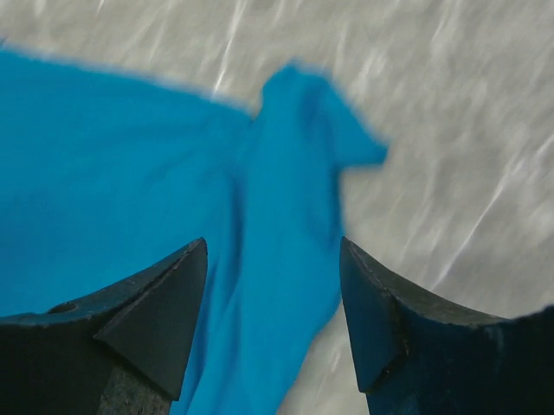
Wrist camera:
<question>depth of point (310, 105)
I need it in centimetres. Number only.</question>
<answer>33.0</answer>
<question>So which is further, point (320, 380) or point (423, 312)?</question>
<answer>point (320, 380)</answer>
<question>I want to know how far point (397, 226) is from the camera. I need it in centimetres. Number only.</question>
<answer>31.8</answer>
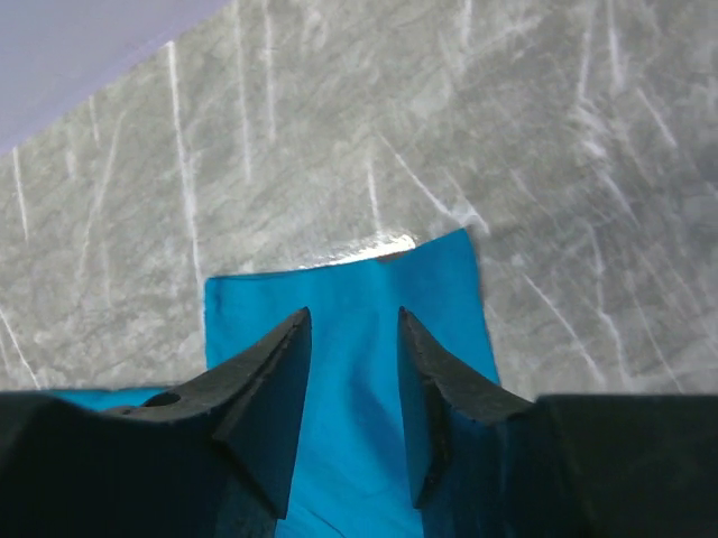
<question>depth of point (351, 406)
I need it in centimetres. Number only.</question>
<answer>23.2</answer>
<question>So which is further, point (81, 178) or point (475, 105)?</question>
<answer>point (81, 178)</answer>
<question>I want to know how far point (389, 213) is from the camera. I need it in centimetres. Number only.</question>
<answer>21.0</answer>
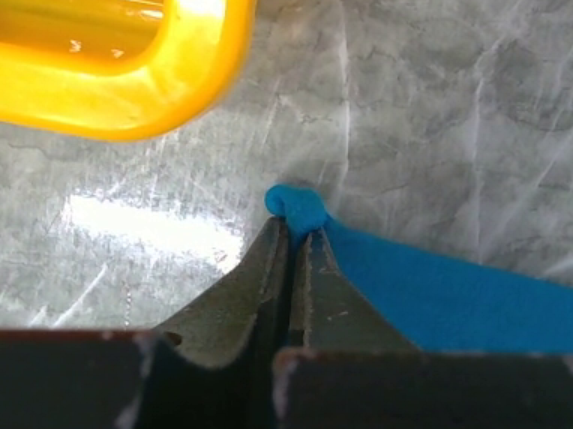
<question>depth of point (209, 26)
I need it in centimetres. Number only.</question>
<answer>8.3</answer>
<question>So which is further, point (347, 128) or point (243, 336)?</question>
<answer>point (347, 128)</answer>
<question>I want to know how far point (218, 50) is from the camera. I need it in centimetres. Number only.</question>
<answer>8.4</answer>
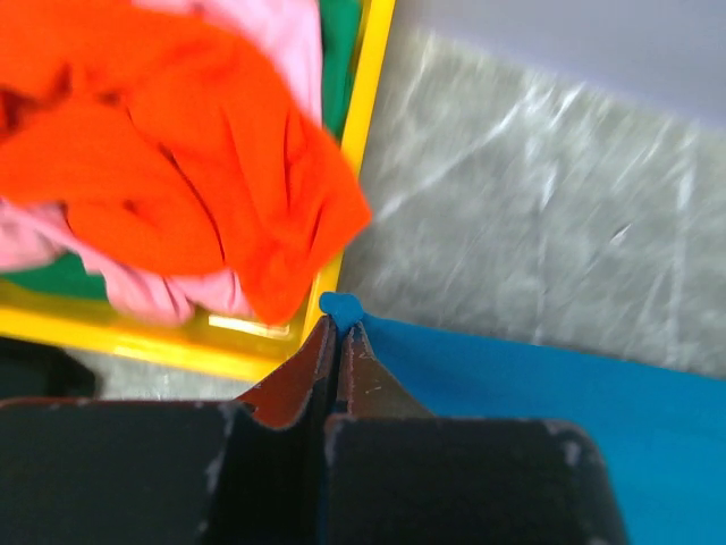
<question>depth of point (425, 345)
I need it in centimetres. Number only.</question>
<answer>15.9</answer>
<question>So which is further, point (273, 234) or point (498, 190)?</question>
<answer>point (498, 190)</answer>
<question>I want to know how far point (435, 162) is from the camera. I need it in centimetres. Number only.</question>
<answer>28.9</answer>
